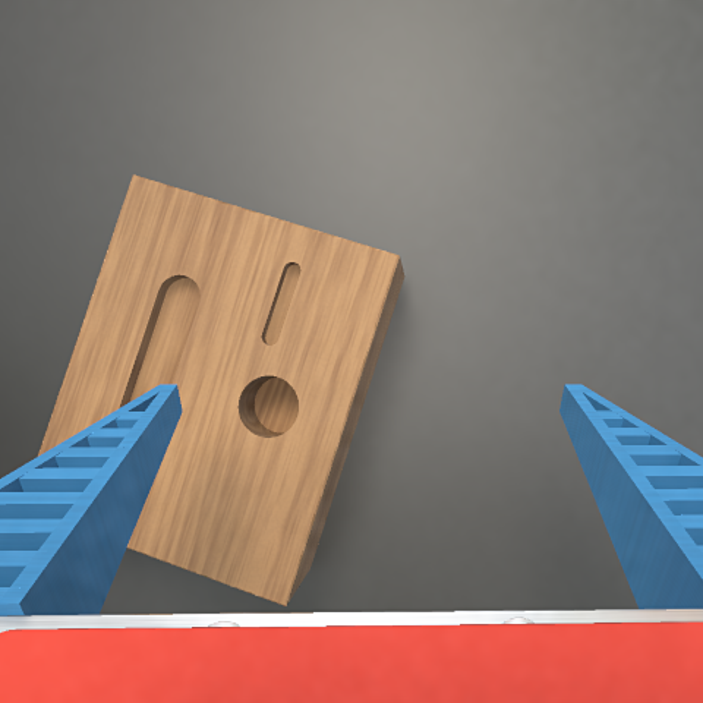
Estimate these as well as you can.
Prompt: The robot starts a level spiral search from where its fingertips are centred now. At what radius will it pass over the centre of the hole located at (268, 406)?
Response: 3.1 centimeters.

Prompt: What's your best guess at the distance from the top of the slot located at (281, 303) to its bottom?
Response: 0.4 centimeters.

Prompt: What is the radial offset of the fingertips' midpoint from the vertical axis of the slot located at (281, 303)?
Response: 3.8 centimeters.

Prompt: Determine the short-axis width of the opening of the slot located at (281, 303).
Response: 0.5 centimeters.

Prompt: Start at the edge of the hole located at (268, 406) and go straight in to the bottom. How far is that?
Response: 1.4 centimeters.

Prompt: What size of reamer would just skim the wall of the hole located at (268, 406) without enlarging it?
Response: 1.7 centimeters.

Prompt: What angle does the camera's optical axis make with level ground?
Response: 81 deg.

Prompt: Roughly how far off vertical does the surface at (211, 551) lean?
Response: 90 deg.

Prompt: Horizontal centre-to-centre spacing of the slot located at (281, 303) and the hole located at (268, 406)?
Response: 2.9 centimeters.

